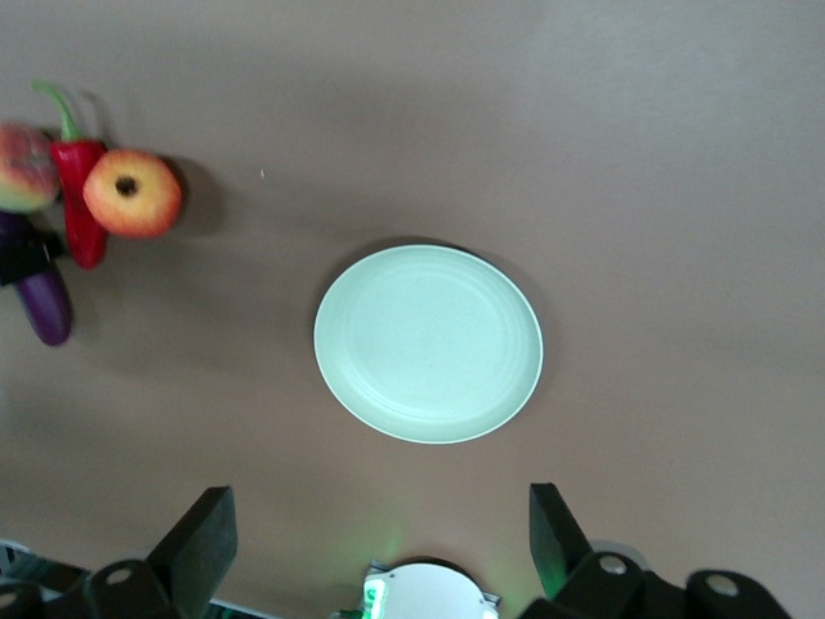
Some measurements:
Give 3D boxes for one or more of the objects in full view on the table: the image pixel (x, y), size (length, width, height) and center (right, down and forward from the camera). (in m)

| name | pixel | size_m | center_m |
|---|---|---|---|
| red apple | [129, 192] | [0.069, 0.065, 0.078] | [-0.235, -0.108, 0.444] |
| light green plate | [420, 343] | [0.216, 0.212, 0.025] | [0.014, 0.038, 0.503] |

